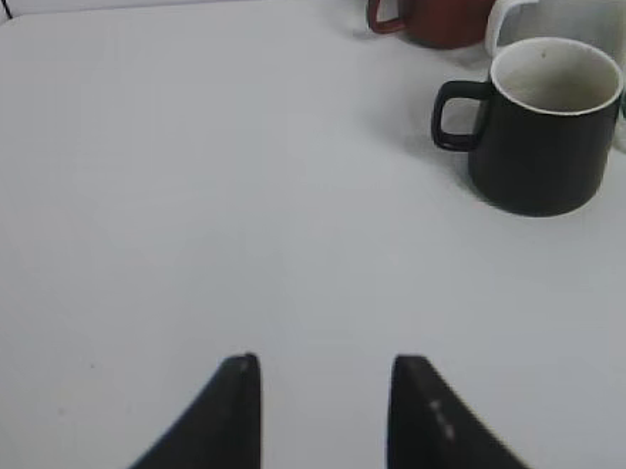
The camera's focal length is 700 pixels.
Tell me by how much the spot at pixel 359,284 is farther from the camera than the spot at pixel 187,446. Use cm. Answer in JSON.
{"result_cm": 35.6}
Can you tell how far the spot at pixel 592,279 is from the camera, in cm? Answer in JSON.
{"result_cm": 43.8}
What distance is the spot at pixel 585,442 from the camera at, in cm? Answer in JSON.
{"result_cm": 36.8}
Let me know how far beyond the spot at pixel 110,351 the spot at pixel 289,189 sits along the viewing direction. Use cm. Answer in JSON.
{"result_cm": 8.5}
